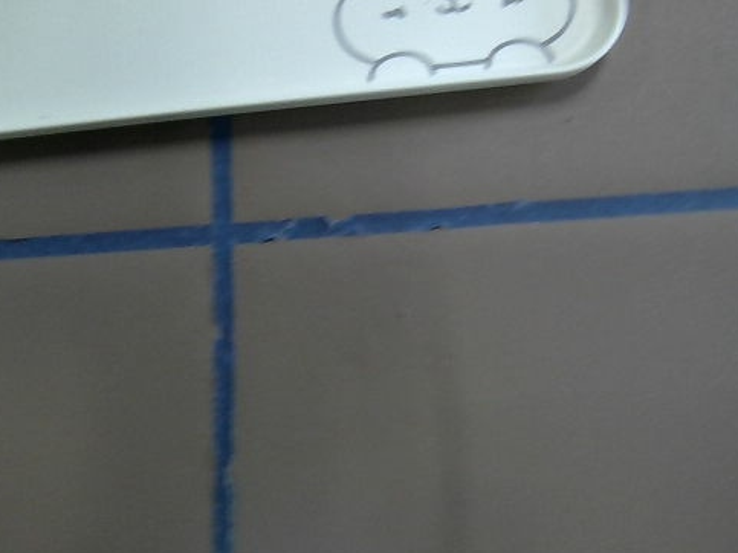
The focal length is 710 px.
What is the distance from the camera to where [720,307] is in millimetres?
310

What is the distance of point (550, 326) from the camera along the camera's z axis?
31.1 centimetres

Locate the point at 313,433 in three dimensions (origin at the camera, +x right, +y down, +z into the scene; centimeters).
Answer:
(-2.4, 6.8, 30.5)

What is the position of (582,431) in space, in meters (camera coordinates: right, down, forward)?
(0.091, 0.066, 0.302)

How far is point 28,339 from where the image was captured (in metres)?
0.32

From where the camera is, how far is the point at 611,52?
0.33 m

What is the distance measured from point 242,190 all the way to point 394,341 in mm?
99

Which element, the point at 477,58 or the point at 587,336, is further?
the point at 477,58

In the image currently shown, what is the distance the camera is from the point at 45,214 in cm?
32.6

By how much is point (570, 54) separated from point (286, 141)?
0.14m

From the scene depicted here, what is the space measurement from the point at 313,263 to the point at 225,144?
0.07 m

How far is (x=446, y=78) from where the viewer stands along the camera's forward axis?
327mm

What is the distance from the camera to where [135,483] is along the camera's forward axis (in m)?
0.30

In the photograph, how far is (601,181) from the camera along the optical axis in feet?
1.05

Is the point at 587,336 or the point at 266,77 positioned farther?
the point at 266,77

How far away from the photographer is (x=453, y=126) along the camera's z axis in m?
0.33

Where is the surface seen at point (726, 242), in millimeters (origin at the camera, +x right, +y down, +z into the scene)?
(158, -15, 315)

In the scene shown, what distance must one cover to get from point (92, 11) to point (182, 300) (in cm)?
15.2

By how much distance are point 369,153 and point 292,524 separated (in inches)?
6.60

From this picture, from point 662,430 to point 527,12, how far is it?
7.85 inches

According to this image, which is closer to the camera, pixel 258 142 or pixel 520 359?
pixel 520 359
